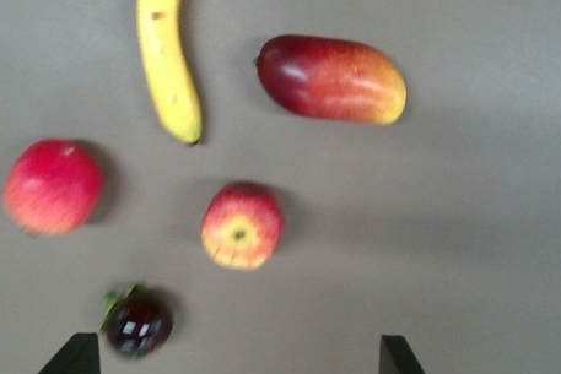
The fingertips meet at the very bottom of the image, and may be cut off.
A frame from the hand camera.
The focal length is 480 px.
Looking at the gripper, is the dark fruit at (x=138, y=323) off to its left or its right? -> left
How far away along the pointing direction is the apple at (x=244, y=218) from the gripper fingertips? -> 0.215 metres
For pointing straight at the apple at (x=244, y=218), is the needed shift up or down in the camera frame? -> up
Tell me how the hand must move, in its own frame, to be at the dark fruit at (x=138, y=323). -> left 0.106 metres, then down 0.085 metres, then forward 0.247 metres
